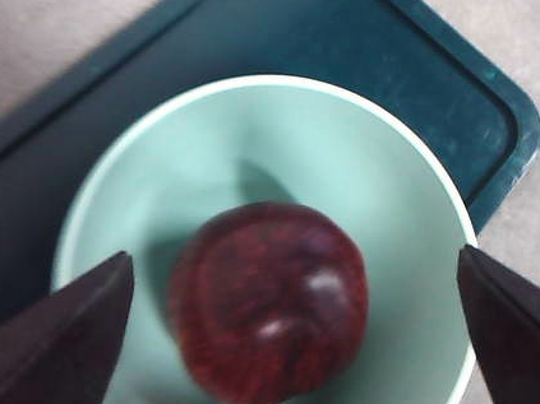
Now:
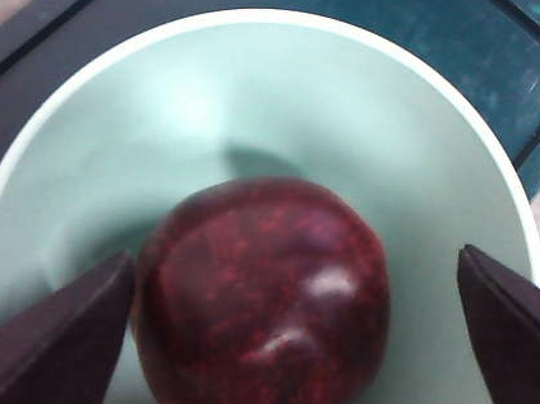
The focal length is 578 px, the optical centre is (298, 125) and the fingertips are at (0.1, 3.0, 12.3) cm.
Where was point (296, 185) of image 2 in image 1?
[297, 208]
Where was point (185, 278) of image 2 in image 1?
[219, 273]
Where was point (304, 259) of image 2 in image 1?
[306, 261]
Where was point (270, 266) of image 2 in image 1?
[281, 266]
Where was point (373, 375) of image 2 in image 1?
[355, 352]
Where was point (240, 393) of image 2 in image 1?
[258, 359]
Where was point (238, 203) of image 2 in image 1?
[257, 219]
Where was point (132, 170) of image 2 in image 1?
[168, 194]
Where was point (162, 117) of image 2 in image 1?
[191, 157]
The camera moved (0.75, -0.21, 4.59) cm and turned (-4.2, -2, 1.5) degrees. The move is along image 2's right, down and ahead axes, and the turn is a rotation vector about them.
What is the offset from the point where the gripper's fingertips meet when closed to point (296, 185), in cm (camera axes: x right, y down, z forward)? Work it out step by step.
Match in image 1: (297, 208)
Lens distortion: small
Corrected for the turn = (297, 208) rotated by (4.2, 2, -1.5) degrees = (319, 165)
Parallax in x = 319 - 296 = 23 px
Pixels from centre = 319 - 298 = 21 px
Depth = (focal length * move right - pixels from centre * move ahead) / parallax = (578 * 0.75 - 21 * 4.59) / 23 = (433.5 - 96.39) / 23 = 337.11 / 23 = 14.7 cm
Right of the camera = (x - centre x) * depth / focal length = (296 - 298) * 14.7 / 578 = -0.1 cm
Down from the camera = (y - centre y) * depth / focal length = (185 - 125) * 14.7 / 578 = 1.5 cm
From the fingertips = (right, down, depth) - fingertips = (-0.1, 1.5, 14.7) - (0.1, 3.0, 12.3) = (-0.2, -1.5, 2.4) cm
Would the fingertips close on that exact spot? no
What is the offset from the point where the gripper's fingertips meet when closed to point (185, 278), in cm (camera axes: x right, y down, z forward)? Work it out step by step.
Match in image 1: (219, 273)
Lens distortion: small
Corrected for the turn = (219, 273) rotated by (4.2, 2, -1.5) degrees = (244, 230)
Parallax in x = 244 - 185 = 59 px
Pixels from centre = 244 - 298 = -54 px
Depth = (focal length * move right - pixels from centre * move ahead) / parallax = (578 * 0.75 - (-54) * 4.59) / 59 = (433.5 - (-247.86)) / 59 = 681.36 / 59 = 11.5 cm
Right of the camera = (x - centre x) * depth / focal length = (185 - 298) * 11.5 / 578 = -2.2 cm
Down from the camera = (y - centre y) * depth / focal length = (278 - 125) * 11.5 / 578 = 3.0 cm
From the fingertips = (right, down, depth) - fingertips = (-2.2, 3.0, 11.5) - (0.1, 3.0, 12.3) = (-2.3, 0.0, -0.8) cm
Would the fingertips close on that exact spot? maybe
